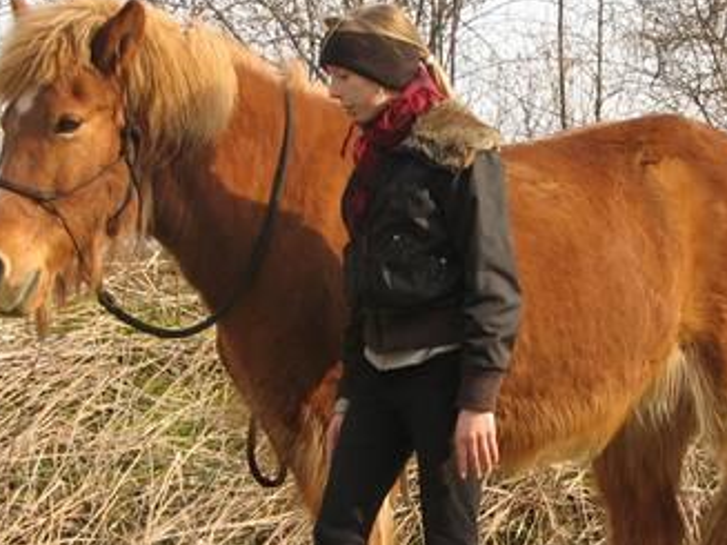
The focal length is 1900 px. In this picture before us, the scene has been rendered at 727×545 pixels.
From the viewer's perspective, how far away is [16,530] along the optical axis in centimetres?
793

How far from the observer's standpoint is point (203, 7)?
10731mm

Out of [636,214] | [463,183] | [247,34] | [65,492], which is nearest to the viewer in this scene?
[463,183]

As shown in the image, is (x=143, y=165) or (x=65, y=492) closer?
(x=143, y=165)

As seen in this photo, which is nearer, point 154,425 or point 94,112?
point 94,112

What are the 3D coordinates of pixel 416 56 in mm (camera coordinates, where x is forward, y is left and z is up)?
(4808, -135, 543)

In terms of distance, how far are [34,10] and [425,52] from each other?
3.63ft

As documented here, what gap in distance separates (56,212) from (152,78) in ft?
1.48

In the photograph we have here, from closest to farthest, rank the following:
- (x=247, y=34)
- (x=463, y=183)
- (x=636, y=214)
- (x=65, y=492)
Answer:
(x=463, y=183)
(x=636, y=214)
(x=65, y=492)
(x=247, y=34)

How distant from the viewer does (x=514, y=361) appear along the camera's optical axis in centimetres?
532

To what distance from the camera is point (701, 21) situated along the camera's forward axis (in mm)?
10682

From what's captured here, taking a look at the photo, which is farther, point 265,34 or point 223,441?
point 265,34

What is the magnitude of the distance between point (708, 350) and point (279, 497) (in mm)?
2901

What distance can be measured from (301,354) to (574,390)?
822 mm

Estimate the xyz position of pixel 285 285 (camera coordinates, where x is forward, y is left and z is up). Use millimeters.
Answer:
(5200, 213, -37)

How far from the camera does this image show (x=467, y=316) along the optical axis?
181 inches

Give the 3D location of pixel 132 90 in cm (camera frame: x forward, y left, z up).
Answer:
(509, 62, 49)

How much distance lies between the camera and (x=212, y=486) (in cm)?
835

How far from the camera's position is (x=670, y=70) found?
10940mm

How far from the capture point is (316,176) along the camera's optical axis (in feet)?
17.6

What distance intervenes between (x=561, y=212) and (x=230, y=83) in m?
1.05

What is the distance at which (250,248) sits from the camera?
5.24 metres

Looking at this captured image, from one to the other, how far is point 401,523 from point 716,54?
13.0 ft
